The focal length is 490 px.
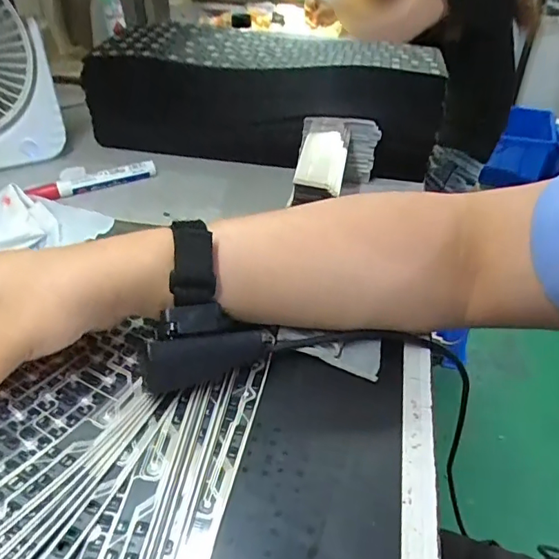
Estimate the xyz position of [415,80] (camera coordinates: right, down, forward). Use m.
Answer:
(0.136, -0.200, 0.496)

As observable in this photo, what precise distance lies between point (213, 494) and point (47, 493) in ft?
0.262

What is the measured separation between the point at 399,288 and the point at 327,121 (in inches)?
9.19

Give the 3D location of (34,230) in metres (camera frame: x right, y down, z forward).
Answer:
(-0.212, -0.042, 0.426)

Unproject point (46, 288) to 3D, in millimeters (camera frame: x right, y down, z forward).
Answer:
(-128, 5, 271)

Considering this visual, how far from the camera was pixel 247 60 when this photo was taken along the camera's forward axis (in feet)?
1.718

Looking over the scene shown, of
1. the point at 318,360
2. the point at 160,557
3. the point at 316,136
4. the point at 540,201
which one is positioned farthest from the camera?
the point at 316,136

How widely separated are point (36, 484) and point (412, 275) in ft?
0.777

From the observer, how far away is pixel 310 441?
28.1 centimetres

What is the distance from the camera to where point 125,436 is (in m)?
0.272

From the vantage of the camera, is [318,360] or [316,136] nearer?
[318,360]

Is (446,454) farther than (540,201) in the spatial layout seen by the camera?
Yes

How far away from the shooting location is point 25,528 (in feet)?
0.735

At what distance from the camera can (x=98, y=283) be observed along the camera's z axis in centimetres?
27.9

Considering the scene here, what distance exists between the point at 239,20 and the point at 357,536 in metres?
1.174

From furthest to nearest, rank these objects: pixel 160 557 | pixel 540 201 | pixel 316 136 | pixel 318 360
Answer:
1. pixel 316 136
2. pixel 318 360
3. pixel 540 201
4. pixel 160 557

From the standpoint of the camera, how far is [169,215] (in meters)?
0.483

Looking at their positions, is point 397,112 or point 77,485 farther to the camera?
point 397,112

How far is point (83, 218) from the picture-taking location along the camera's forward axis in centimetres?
45.0

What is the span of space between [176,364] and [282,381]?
0.067 m

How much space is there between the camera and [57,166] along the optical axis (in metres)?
0.556

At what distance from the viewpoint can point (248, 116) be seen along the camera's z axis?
1.796ft

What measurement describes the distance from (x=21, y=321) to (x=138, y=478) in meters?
0.104
